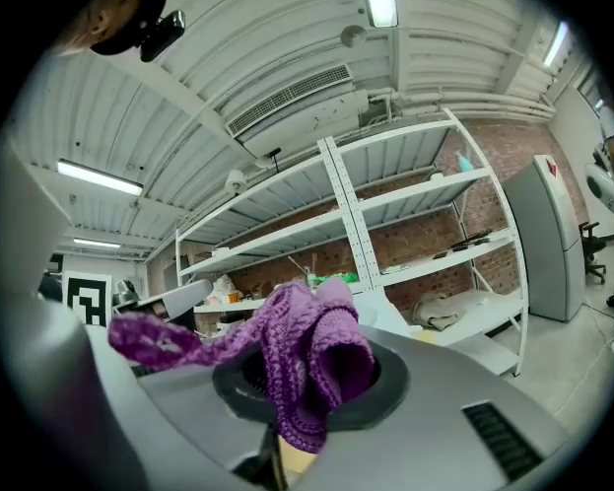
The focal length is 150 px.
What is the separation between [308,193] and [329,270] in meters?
0.79

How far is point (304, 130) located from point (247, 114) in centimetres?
59.1

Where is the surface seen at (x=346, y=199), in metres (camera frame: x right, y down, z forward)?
(0.226, -0.266, 0.820)

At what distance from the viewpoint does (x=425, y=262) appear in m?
0.68

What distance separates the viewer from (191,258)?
1.74 meters

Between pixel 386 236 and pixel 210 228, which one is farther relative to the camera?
pixel 210 228

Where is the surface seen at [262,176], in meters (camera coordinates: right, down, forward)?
(-0.609, -0.935, 1.893)

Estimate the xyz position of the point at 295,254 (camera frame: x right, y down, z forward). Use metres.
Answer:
(-0.131, 0.104, 1.633)

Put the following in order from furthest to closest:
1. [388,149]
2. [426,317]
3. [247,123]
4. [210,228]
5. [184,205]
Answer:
[184,205] > [210,228] > [247,123] > [388,149] > [426,317]

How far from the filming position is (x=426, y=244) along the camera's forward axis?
1161 millimetres

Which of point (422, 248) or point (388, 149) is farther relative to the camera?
point (422, 248)

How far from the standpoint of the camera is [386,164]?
3.584 ft

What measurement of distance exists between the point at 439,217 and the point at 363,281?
3.776 feet

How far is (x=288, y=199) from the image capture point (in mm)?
1408

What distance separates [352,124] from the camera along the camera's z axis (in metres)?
1.34

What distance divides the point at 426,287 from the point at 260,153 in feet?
7.38

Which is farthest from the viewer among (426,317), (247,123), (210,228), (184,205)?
(184,205)

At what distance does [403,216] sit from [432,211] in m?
0.29

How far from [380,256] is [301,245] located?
791 mm

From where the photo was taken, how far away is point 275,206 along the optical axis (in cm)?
148.7

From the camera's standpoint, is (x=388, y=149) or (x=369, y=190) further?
(x=369, y=190)

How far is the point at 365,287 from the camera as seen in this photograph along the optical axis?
28.48 inches

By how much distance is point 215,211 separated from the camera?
1.26 meters
